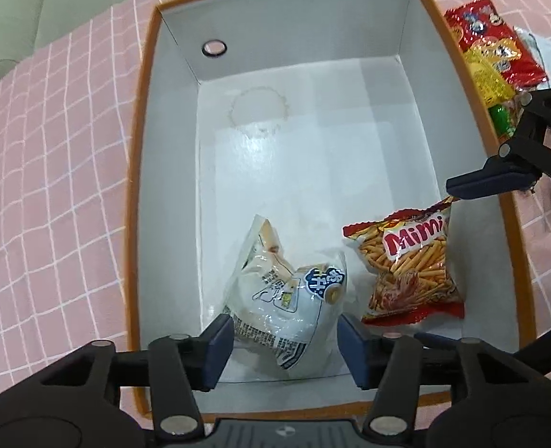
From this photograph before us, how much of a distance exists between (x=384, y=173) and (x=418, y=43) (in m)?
0.12

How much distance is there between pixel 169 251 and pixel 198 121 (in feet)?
0.49

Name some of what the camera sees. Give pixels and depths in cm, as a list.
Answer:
- open cardboard box [465, 75]: 18.9 cm
- white crinkled plastic snack bag [283, 294]: 21.8 cm
- pink tablecloth [43, 155]: 35.6 cm

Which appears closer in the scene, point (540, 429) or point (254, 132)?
point (540, 429)

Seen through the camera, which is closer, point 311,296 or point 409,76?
point 311,296

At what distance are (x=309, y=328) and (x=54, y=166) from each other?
0.33m

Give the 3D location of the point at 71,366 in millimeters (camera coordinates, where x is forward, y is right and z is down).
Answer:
(79, -55, 38)

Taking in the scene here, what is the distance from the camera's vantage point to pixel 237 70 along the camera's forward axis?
1.091 ft

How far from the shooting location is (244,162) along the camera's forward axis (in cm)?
31.3

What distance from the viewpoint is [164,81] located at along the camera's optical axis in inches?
9.99

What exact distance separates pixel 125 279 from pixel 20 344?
0.831 ft

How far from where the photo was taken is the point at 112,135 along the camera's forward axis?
0.34m

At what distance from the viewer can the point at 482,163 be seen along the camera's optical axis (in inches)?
7.40

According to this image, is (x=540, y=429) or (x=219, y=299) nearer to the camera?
(x=540, y=429)

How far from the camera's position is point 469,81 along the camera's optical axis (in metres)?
0.19

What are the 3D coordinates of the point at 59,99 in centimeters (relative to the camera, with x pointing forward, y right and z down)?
(37.8, -27.7, -16.1)

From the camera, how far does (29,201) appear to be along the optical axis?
341 millimetres

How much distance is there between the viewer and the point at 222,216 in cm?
30.2
